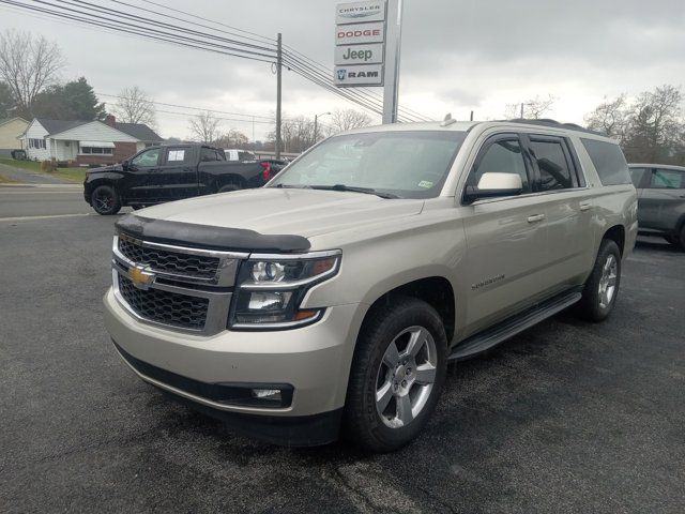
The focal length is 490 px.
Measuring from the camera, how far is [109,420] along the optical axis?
295 centimetres

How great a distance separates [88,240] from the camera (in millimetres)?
9039

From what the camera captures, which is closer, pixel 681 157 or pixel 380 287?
pixel 380 287

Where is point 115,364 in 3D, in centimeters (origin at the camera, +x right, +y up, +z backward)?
(-173, -82, -374)

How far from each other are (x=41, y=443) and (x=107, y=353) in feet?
4.23

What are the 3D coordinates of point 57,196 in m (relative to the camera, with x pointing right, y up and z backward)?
(-11.21, 2.38, -19.30)

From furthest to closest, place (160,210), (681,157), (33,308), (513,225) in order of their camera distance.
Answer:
(681,157), (33,308), (513,225), (160,210)

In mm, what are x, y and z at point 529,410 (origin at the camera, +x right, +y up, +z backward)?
(1210, -995, -3182)

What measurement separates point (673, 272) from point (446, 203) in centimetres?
686

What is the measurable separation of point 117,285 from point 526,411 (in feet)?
8.71

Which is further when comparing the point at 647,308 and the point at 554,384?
the point at 647,308

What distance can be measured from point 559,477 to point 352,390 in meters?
1.16

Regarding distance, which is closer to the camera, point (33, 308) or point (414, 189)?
point (414, 189)

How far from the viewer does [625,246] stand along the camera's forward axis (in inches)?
213

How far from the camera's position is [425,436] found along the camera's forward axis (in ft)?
9.32

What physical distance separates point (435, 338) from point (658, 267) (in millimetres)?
7335

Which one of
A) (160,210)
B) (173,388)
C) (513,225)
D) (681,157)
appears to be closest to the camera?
(173,388)

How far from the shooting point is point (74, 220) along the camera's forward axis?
1172 cm

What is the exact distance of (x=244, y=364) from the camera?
2129 millimetres

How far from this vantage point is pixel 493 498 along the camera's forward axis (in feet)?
7.58

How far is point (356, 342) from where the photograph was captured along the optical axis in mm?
2375

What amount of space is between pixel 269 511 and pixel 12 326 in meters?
3.61

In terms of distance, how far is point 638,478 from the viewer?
2.49 m
